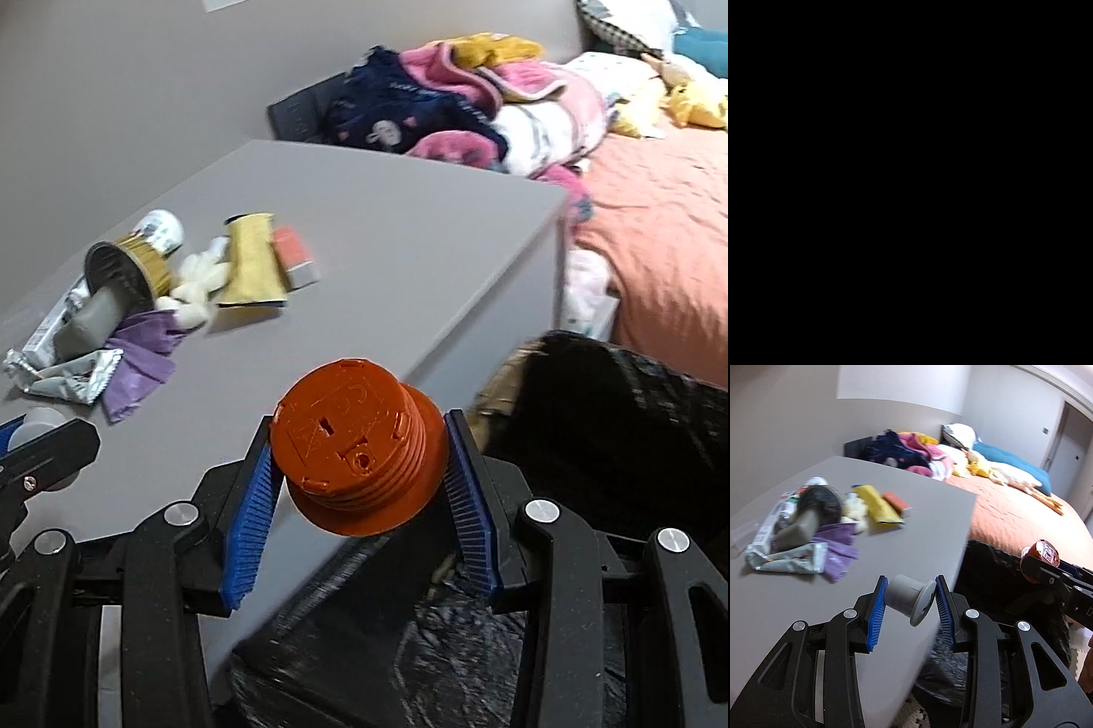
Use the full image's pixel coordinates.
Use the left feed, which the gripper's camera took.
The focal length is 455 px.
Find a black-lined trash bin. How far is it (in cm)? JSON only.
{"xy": [658, 482], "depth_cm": 31.6}
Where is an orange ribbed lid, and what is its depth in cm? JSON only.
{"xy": [359, 460], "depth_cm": 9.6}
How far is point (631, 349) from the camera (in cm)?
68.7
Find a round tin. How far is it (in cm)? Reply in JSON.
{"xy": [126, 271], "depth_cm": 31.9}
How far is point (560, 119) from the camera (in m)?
0.742
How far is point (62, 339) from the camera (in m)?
0.310
